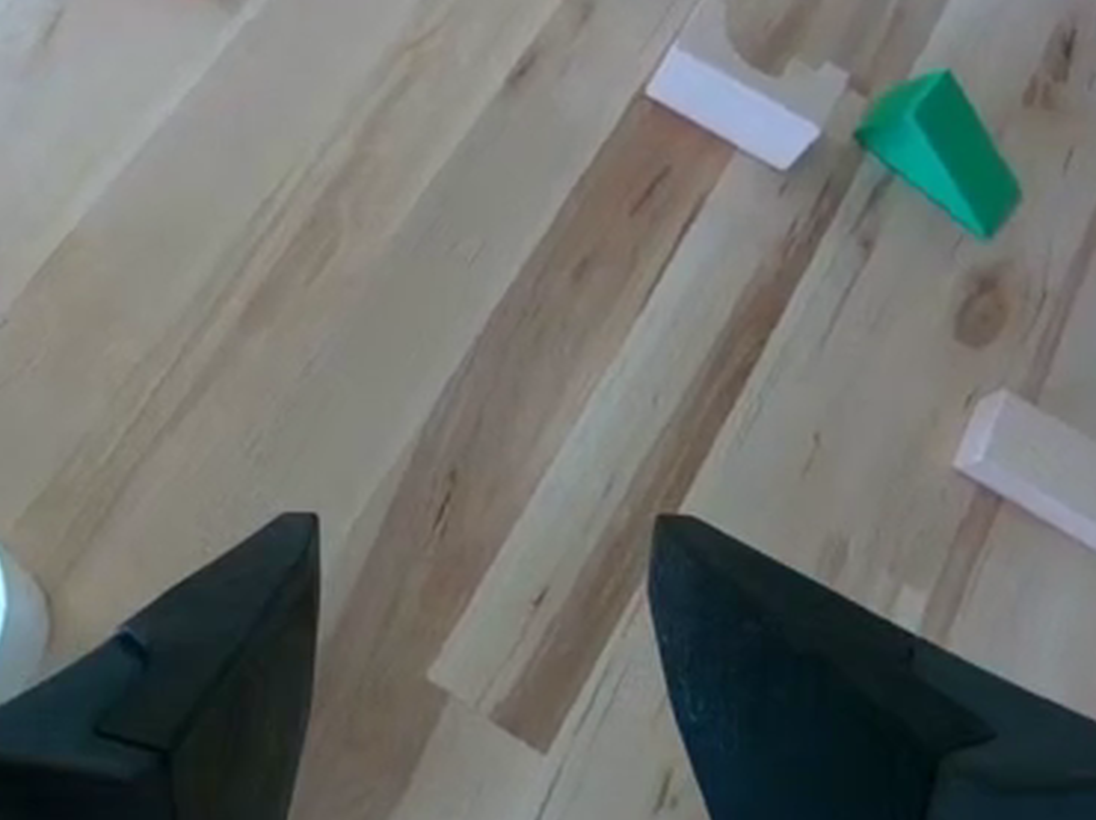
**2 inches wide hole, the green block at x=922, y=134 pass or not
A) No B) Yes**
B

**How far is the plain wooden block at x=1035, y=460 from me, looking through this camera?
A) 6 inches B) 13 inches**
B

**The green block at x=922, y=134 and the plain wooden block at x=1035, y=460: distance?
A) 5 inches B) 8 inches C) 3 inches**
A

